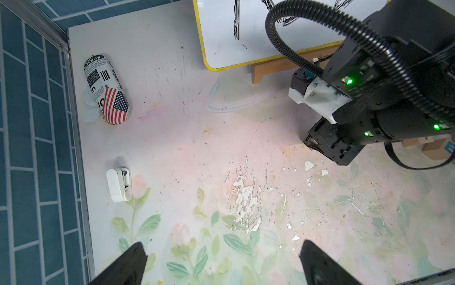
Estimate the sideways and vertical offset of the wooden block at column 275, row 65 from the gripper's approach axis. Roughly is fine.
It's 0.11 metres right and 0.09 metres up.
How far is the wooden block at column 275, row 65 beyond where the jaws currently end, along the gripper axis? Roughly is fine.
Around 0.30 metres forward.
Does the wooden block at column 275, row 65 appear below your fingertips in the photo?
No.
